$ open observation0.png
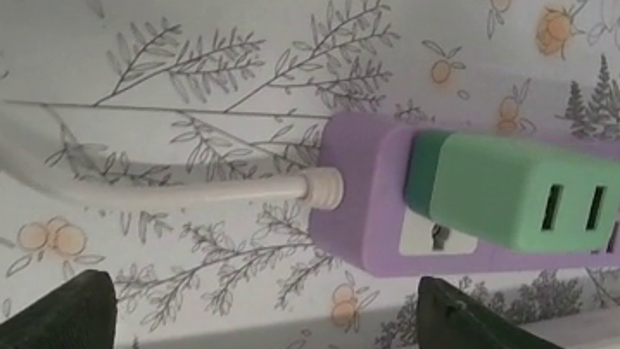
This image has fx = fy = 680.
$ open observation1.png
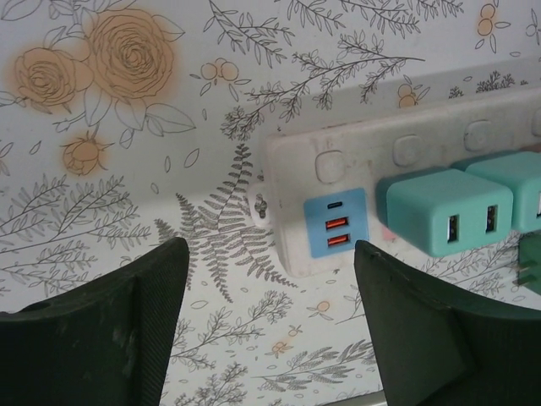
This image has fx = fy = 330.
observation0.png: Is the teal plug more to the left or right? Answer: right
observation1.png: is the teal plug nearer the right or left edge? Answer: right
